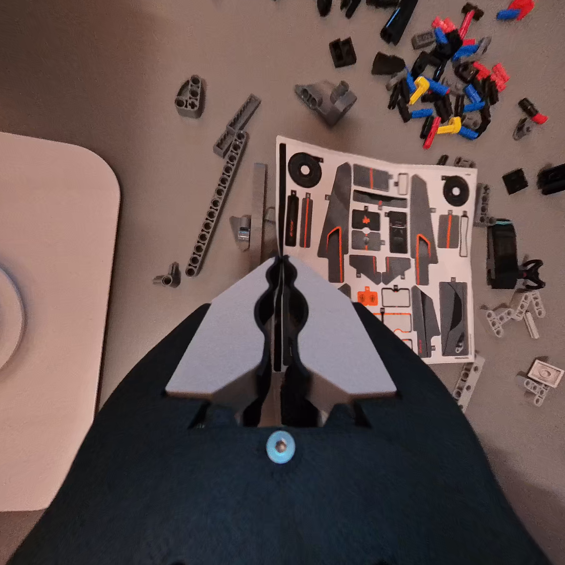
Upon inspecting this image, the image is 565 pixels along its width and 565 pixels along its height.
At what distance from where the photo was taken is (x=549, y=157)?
200 millimetres

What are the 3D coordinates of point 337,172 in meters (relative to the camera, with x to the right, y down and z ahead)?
(0.039, -0.079, 0.171)

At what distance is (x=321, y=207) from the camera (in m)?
0.168

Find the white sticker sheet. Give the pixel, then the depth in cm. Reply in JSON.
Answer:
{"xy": [382, 244], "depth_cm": 17.6}

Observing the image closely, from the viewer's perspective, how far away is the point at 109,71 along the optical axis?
15.3 cm

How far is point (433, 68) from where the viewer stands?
0.184 m

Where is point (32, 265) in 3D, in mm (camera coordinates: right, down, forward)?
(-154, -10, 146)

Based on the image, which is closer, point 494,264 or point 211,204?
point 211,204

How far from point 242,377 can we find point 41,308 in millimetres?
159

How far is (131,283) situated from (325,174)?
152mm

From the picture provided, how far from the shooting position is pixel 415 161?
0.604 feet

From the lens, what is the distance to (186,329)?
0.272 feet

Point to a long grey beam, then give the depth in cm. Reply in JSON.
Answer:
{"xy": [217, 204], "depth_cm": 16.2}

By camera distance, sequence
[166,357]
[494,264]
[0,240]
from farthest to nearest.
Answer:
[494,264] > [0,240] > [166,357]

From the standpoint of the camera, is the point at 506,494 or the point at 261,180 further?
the point at 506,494

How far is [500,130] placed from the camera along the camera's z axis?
0.193 meters

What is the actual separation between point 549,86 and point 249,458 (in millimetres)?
340

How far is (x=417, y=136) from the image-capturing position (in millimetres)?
184

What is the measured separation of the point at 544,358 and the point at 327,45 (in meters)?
0.305
